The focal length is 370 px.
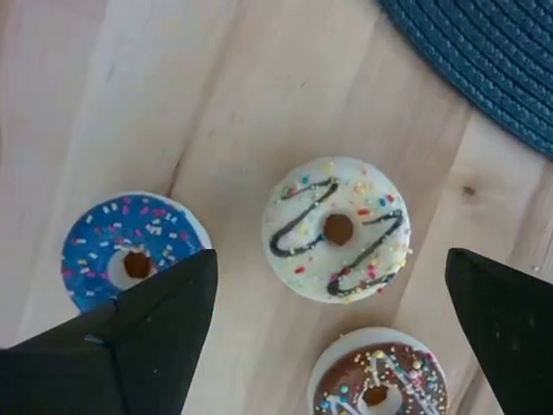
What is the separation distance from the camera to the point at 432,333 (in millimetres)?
138

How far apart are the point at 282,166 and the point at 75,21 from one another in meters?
0.087

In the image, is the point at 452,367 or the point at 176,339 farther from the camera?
the point at 452,367

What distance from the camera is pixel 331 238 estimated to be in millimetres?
125

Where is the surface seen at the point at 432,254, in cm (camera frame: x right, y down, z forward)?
(5.8, 1.7, 13.4)

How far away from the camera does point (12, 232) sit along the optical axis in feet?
0.471

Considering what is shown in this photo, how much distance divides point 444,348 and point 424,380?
2.4 cm

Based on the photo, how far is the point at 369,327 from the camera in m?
0.134

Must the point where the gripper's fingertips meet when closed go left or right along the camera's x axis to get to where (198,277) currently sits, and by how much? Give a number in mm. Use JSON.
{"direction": "left", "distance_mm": 38}

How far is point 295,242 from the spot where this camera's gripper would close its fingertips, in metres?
0.018

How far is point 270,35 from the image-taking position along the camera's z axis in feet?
0.426

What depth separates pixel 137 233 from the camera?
121mm

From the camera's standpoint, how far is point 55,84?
136mm

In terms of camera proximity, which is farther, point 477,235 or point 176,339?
point 477,235

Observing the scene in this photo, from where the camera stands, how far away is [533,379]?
7.4 centimetres

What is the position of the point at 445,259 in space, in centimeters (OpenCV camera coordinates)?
(6.3, 1.9, 13.4)

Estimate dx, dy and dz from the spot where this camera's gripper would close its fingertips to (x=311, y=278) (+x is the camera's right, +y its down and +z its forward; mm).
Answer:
(-8, 4, 11)

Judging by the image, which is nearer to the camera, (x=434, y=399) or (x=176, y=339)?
(x=176, y=339)

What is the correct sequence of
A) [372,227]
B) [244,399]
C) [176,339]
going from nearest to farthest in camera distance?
[176,339], [372,227], [244,399]

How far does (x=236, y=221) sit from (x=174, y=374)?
0.064 metres

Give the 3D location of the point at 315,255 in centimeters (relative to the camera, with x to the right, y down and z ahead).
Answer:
(1.3, 1.5, 12.0)

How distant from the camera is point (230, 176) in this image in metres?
0.136

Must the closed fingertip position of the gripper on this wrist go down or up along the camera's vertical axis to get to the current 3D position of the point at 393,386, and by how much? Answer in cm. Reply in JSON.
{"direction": "down", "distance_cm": 4.2}

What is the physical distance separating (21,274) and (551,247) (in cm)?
19.7

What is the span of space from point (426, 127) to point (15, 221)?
0.152 m

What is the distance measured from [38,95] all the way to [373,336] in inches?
5.67

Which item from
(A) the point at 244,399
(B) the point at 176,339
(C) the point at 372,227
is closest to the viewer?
(B) the point at 176,339
